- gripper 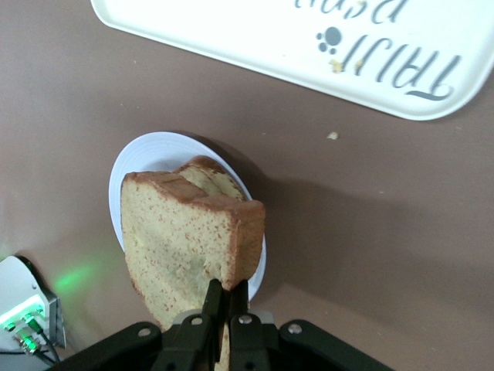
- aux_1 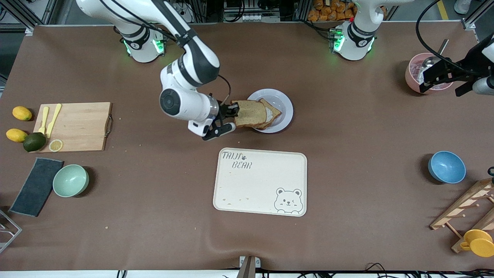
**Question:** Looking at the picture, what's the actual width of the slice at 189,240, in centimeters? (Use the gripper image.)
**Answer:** 11.0cm

